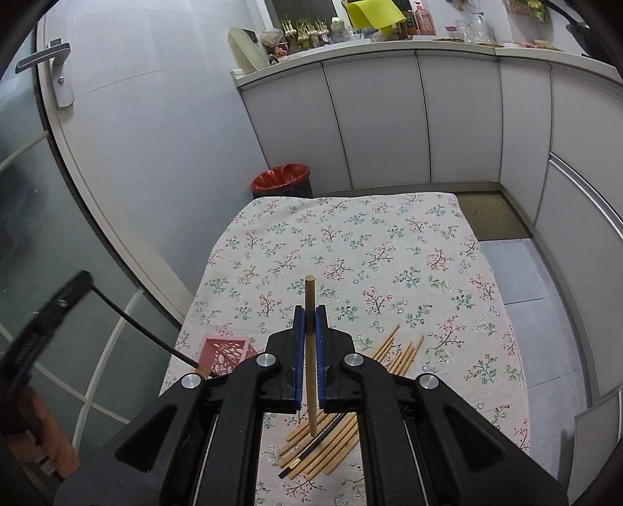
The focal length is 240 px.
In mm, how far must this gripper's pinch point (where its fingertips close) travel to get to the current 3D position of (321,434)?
231

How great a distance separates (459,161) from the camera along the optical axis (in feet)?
3.024

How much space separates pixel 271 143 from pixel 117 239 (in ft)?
3.016

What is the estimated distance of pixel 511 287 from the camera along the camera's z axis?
23.90 inches

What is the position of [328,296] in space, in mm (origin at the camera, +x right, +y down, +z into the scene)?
(30, 76, 428)

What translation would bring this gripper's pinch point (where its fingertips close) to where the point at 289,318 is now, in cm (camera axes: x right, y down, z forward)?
(-4.0, 7.7, 28.5)

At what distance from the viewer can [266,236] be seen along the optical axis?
60.8 cm

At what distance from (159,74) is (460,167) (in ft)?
4.230

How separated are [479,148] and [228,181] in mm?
1134

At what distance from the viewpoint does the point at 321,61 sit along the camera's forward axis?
75.7cm

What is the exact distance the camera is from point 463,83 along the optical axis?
66.3cm

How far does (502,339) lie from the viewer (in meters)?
0.257

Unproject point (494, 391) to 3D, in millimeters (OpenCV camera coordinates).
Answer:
(245, 184, 209)

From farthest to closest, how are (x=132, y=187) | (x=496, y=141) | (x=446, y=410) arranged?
(x=496, y=141), (x=132, y=187), (x=446, y=410)

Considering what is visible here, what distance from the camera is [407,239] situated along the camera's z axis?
0.474 meters

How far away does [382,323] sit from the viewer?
0.358m

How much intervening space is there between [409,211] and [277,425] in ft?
1.690

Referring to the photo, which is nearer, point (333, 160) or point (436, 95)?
point (436, 95)

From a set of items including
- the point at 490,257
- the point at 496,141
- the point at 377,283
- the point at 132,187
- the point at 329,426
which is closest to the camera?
the point at 329,426

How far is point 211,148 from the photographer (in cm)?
76.1

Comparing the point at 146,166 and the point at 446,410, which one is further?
the point at 146,166

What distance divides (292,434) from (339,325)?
7.43 inches

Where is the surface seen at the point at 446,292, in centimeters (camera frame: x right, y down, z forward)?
(22.9, 6.4, 36.0)

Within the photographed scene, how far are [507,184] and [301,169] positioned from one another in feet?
3.304

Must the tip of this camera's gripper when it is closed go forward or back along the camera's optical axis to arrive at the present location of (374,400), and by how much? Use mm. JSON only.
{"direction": "back", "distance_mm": 73}

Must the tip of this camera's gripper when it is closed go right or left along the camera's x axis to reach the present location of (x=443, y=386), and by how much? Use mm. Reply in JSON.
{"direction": "right", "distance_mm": 39}

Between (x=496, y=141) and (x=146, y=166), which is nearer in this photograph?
(x=146, y=166)
